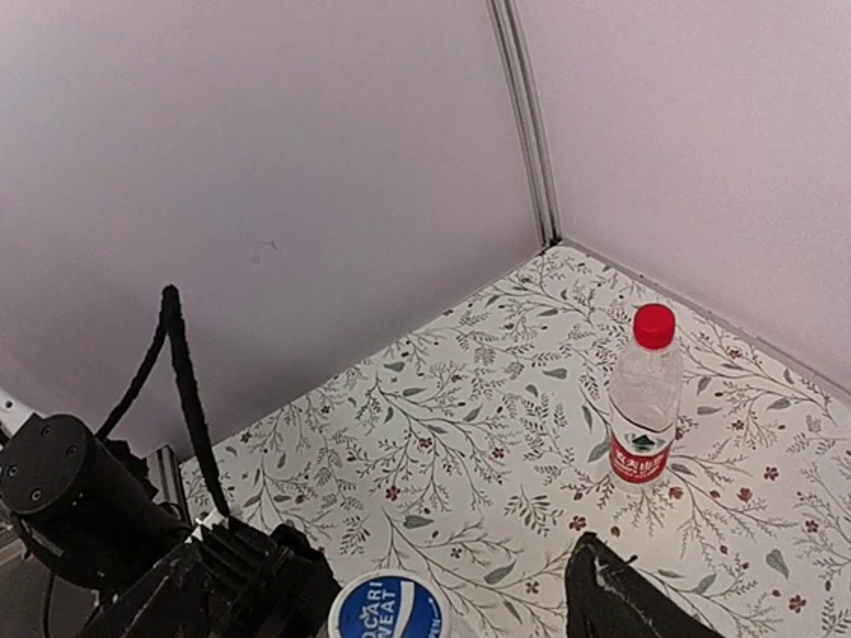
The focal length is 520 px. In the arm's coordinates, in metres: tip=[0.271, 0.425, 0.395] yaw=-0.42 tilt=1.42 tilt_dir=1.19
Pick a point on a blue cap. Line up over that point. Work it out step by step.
Blue cap: at (389, 623)
Spot straight below the gripper: (414, 607)
Gap right in the picture: about -0.006 m
Gap up in the picture: about -0.004 m
Picture right, in the arm's axes = (cos(yaw), sin(yaw)) = (cos(-0.42), sin(-0.42)) = (0.913, -0.408)
Picture up, in the arm's axes = (-sin(yaw), cos(yaw)) = (0.408, 0.913)
Move = gap right * picture right + gap up * picture up = -0.006 * (0.913, -0.408) + (-0.004) * (0.408, 0.913) = (-0.007, -0.001) m
Goal = tip + move = (0.271, 0.425) + (-0.007, -0.001) = (0.264, 0.424) m
Length of the move = sqrt((-0.007)^2 + (-0.001)^2) = 0.007 m
Lined up to begin with (within 0.02 m)? 0.007 < 0.02, so yes
